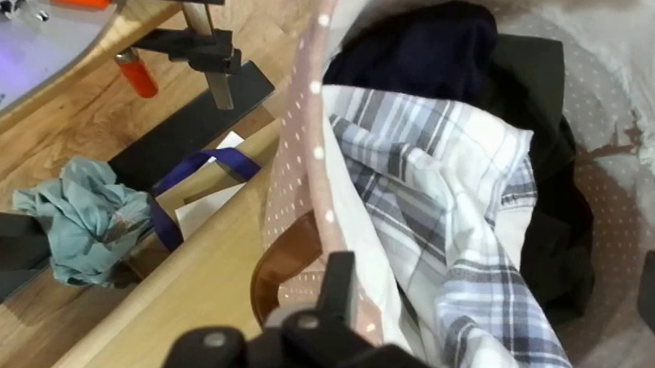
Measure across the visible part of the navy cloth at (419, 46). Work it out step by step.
Physical size ≈ 10.3 cm
Endpoints: (355, 37), (491, 56)
Apparent size = √((491 - 355)² + (56 - 37)²) = 137 px
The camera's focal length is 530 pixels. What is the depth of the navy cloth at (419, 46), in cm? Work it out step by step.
Depth = focal length × physical size / apparent size = 530 × 10.3 / 137 = 39.8 cm
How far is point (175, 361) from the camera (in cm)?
10.1
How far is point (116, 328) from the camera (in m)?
0.609
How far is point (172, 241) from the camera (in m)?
0.841
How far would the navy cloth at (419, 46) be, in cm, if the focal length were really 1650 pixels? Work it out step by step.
Depth = focal length × physical size / apparent size = 1650 × 10.3 / 137 = 124.1 cm
